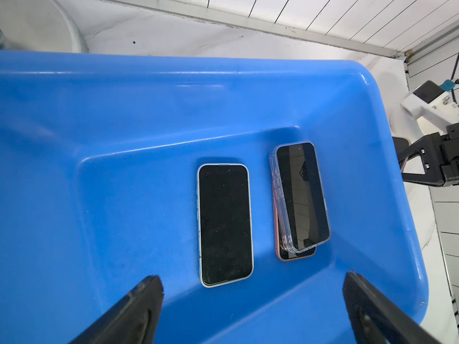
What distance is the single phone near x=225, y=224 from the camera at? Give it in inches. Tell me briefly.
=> The z-distance from the camera to the single phone near x=225, y=224 is 10.5 in.
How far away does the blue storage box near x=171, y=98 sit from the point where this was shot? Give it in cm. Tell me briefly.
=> The z-distance from the camera to the blue storage box near x=171, y=98 is 17.5 cm.
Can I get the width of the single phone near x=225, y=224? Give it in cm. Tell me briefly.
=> The single phone near x=225, y=224 is roughly 7.5 cm across.
